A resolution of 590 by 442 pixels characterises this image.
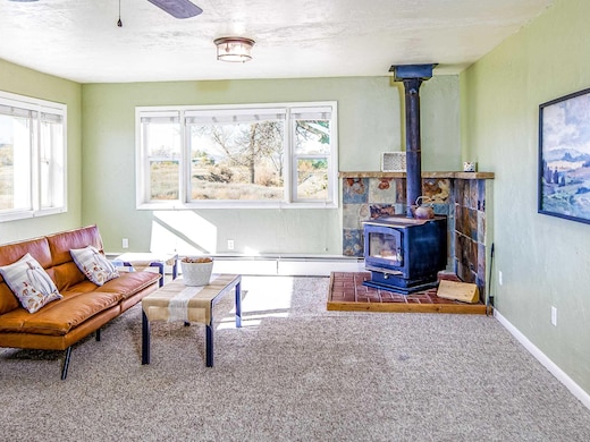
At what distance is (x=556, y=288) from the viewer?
3315mm

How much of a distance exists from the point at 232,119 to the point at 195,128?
1.73 ft

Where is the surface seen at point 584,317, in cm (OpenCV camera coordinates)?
(169, 57, 293)

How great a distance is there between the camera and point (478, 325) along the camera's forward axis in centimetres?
436

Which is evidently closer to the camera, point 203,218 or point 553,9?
point 553,9

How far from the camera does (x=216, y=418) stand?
8.64 ft

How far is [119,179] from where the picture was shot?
258 inches

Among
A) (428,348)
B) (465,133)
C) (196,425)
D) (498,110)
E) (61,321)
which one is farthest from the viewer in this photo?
(465,133)

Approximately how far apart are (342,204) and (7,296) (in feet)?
13.0

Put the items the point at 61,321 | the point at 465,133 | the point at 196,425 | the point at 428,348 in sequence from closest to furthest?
the point at 196,425 < the point at 61,321 < the point at 428,348 < the point at 465,133

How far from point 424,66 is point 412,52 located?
0.61 metres

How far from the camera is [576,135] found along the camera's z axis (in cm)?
296

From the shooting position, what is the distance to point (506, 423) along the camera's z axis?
262 centimetres

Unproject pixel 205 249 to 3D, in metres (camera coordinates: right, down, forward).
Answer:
(-1.19, 0.38, 6.49)

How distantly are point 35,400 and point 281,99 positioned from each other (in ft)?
14.9

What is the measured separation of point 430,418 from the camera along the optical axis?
2666 millimetres

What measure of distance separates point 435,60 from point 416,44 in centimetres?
78

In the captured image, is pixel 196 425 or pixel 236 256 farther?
pixel 236 256

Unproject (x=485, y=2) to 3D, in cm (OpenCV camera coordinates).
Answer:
(133, -153, 350)

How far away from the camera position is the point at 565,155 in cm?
311

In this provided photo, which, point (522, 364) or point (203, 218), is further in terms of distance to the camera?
point (203, 218)

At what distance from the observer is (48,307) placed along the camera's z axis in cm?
340

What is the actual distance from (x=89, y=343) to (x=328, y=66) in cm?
381
